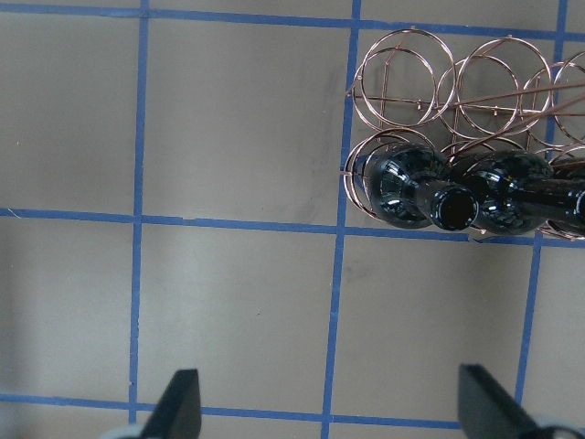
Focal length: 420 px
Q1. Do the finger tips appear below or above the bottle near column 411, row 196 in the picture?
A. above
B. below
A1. B

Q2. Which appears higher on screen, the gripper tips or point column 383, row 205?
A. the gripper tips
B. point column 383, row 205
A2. B

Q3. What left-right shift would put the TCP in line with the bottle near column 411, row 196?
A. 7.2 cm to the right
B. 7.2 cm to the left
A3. A

